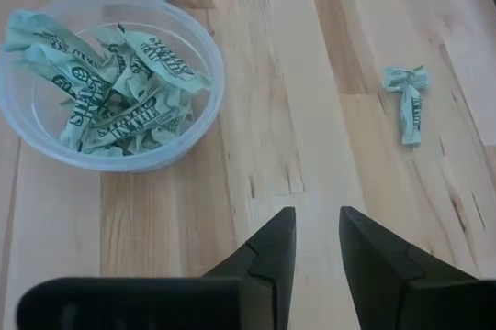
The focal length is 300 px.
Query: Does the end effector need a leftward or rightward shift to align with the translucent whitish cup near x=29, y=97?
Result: Left.
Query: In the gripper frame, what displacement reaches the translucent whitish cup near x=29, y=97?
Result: Left by 5.4 inches, up by 1.4 inches, forward by 2.0 inches.
